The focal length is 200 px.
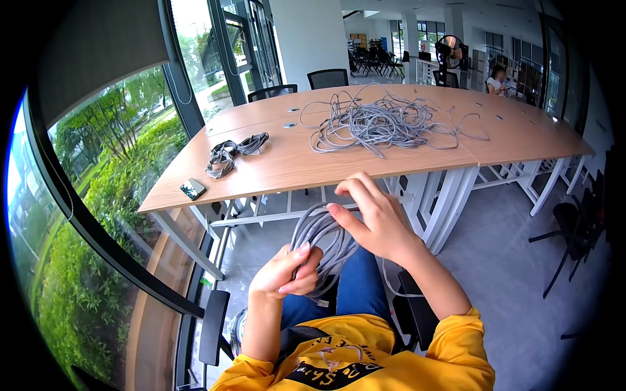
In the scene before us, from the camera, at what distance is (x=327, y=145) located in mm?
696

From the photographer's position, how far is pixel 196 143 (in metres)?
1.051

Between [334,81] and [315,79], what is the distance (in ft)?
0.745

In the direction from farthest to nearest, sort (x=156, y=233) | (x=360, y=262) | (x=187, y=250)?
(x=156, y=233) > (x=187, y=250) > (x=360, y=262)

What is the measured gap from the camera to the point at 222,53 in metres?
1.868

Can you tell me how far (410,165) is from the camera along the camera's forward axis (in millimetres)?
590

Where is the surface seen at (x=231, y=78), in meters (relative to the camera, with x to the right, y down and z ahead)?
(-1.058, -1.507, 2.101)

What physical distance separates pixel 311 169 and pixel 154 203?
2.193 ft

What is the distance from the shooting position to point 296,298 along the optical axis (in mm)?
523

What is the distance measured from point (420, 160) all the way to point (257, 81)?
3.749 meters

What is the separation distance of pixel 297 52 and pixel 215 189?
6.726 feet

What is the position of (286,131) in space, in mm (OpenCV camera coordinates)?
(-131, -307, 913)

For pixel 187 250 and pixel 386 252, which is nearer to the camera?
pixel 386 252

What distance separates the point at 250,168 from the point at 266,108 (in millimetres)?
1044

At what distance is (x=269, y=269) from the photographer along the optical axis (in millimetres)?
228

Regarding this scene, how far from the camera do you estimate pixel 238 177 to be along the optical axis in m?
0.675

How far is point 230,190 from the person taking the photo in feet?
2.066

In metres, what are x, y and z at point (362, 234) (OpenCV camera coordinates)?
(0.055, 0.044, 0.221)

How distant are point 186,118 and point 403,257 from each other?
1594 millimetres

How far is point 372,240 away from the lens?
22.3cm

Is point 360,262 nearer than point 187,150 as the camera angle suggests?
Yes

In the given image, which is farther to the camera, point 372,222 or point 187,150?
point 187,150

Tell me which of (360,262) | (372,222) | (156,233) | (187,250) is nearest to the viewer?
(372,222)
